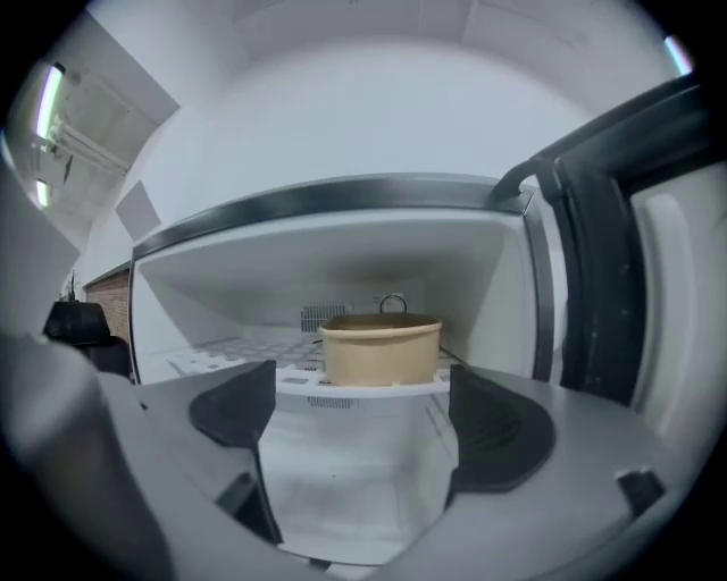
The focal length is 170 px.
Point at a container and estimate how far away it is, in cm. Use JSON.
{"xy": [381, 350], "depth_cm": 11.6}
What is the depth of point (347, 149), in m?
0.40
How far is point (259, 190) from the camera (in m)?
0.41
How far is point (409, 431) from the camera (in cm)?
25.8
